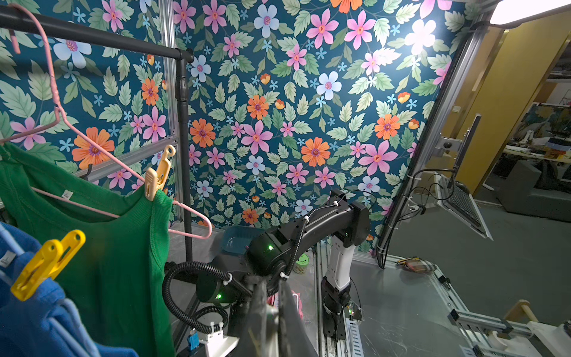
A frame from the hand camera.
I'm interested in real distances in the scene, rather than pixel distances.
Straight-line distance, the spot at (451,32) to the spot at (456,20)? In the real scene, the spot at (451,32) and the spot at (456,20) are separated by 2.9 centimetres, point to point.
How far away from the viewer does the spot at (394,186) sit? Relative to the camera, the spot at (394,186) sits at a depth of 87.2 centimetres.
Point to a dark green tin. There isn't a dark green tin in this view.
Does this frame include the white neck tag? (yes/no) Yes.
